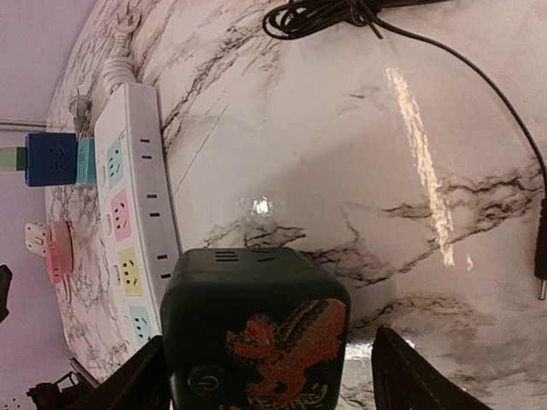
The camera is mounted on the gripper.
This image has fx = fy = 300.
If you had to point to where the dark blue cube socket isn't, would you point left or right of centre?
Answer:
Right
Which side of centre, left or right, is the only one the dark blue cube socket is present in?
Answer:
Left
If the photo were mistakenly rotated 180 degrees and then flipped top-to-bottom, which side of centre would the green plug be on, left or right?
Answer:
Right
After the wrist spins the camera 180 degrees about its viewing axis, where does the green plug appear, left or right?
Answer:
Right
